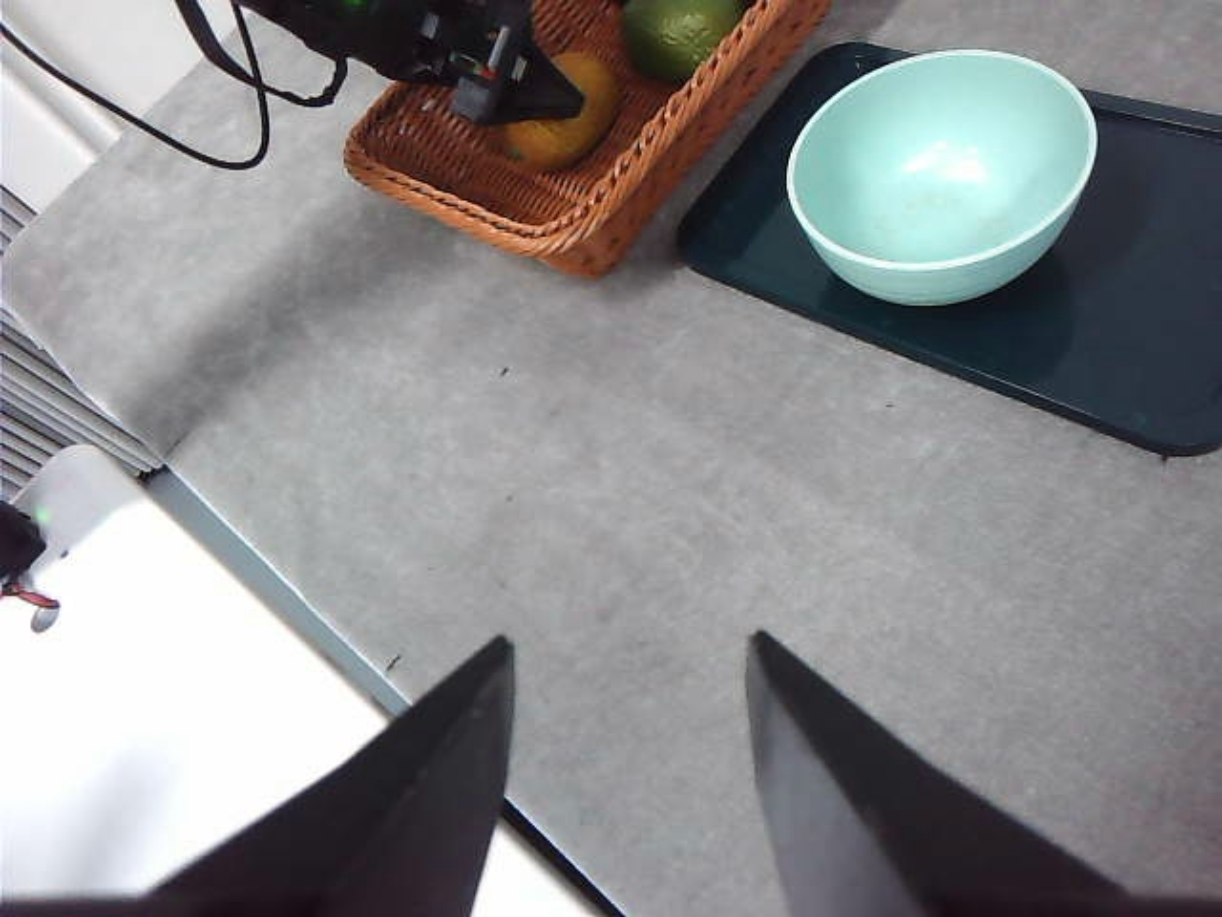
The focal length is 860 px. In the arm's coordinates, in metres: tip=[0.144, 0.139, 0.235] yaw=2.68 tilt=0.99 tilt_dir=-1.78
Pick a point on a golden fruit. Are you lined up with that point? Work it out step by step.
Golden fruit: at (564, 144)
Where the gripper would land, going straight down: (854, 869)
Gap right in the picture ~ -0.098 m
Gap up in the picture ~ 0.354 m
Picture right, in the arm's axes = (cos(yaw), sin(yaw)) = (cos(2.68), sin(2.68)) = (-0.895, 0.445)
Picture up, in the arm's axes = (-sin(yaw), cos(yaw)) = (-0.445, -0.895)
Move = gap right * picture right + gap up * picture up = -0.098 * (-0.895, 0.445) + 0.354 * (-0.445, -0.895) = (-0.070, -0.360) m
Target = tip + move = (0.144, 0.139) + (-0.070, -0.360) = (0.074, -0.221) m
Distance to move = sqrt((-0.070)**2 + (-0.360)**2) = 0.367 m
Lined up (within 0.02 m)? 0.367 >= 0.02, so no
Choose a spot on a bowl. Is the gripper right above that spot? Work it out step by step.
Bowl: at (940, 172)
Where the gripper would land, going straight down: (854, 869)
Gap right in the picture ~ 0.083 m
Gap up in the picture ~ 0.293 m
Picture right, in the arm's axes = (cos(yaw), sin(yaw)) = (cos(2.68), sin(2.68)) = (-0.895, 0.445)
Picture up, in the arm's axes = (-sin(yaw), cos(yaw)) = (-0.445, -0.895)
Move = gap right * picture right + gap up * picture up = 0.083 * (-0.895, 0.445) + 0.293 * (-0.445, -0.895) = (-0.205, -0.225) m
Target = tip + move = (0.144, 0.139) + (-0.205, -0.225) = (-0.061, -0.086) m
Distance to move = sqrt((-0.205)**2 + (-0.225)**2) = 0.304 m
Lined up (within 0.02 m)? 0.304 >= 0.02, so no
